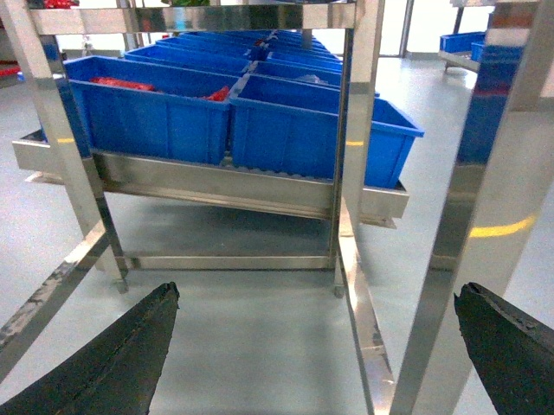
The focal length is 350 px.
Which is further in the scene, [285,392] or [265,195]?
[265,195]

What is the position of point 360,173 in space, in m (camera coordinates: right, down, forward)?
(0.162, -0.090, 0.727)

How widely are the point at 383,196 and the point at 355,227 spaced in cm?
13.8

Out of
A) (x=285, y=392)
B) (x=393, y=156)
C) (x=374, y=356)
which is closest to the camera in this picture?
(x=374, y=356)

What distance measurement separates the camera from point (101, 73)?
1060 mm

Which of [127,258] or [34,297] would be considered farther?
[127,258]

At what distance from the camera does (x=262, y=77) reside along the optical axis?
1085mm

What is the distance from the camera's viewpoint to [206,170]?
2.779 ft

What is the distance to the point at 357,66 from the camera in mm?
619

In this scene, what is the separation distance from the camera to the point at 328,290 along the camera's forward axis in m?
0.926

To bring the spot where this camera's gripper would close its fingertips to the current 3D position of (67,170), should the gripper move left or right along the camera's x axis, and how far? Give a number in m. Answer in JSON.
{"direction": "left", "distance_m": 0.468}

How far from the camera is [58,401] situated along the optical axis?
0.202 ft

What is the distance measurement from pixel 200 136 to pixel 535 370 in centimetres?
85.2

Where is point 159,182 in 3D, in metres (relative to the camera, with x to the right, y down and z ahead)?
(-0.309, -0.083, 0.866)

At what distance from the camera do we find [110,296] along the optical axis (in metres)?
0.899

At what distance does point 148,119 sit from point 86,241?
316mm

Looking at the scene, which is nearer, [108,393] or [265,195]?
[108,393]

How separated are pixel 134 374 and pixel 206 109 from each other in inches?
31.45

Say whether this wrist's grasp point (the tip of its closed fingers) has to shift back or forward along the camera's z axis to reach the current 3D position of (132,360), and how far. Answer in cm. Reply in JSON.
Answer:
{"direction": "back", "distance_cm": 2.2}

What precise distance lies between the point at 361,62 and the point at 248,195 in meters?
0.418

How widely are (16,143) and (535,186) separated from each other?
3.314 feet

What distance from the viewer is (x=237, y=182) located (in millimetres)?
866

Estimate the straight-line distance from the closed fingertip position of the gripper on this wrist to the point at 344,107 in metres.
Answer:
0.680

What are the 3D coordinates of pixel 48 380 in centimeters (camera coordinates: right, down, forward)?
(-4.6, 3.2, 6.7)

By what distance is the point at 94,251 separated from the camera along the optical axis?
76.0 cm

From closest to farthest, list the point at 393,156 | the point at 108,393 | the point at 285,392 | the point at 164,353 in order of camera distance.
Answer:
the point at 108,393, the point at 164,353, the point at 285,392, the point at 393,156

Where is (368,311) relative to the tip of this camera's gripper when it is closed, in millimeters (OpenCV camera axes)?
(137, 142, 495)
